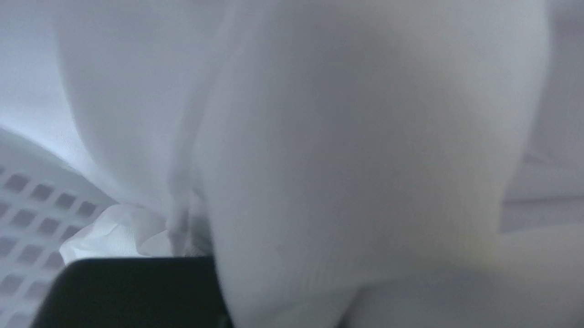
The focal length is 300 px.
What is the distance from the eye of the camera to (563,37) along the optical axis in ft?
0.345

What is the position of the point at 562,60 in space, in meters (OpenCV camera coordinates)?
(0.102, -0.041, 0.112)

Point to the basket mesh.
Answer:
[28,205]

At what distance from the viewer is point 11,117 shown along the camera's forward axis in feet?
0.438

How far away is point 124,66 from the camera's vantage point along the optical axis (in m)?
0.117

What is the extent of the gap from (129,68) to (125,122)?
28mm

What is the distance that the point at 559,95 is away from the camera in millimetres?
124

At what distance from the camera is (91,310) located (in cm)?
3.0

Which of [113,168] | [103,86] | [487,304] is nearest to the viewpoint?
[487,304]

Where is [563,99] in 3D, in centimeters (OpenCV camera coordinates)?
(11.5, -2.9, 12.6)

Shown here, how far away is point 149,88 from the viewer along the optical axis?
123 mm

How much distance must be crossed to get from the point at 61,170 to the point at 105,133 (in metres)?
0.042

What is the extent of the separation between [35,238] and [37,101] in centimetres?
6.6

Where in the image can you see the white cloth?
[377, 171]

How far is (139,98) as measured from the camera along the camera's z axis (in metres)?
0.126

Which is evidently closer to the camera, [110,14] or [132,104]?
[110,14]

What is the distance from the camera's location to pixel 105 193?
16.8 cm

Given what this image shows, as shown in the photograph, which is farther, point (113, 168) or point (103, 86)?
point (113, 168)
